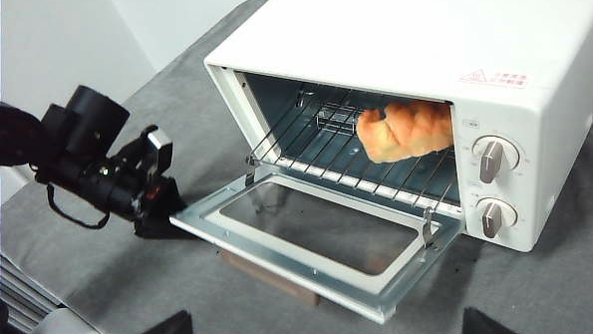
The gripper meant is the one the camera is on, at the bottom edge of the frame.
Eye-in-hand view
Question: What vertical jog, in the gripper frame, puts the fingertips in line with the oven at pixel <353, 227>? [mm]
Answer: 141 mm down

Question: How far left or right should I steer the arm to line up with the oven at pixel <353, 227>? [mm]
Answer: 32 mm right

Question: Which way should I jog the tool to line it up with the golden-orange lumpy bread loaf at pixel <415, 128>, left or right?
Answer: right

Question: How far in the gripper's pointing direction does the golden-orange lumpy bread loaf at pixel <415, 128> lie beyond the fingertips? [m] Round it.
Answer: 0.33 m

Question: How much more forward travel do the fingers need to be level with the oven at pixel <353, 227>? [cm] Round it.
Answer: 40 cm

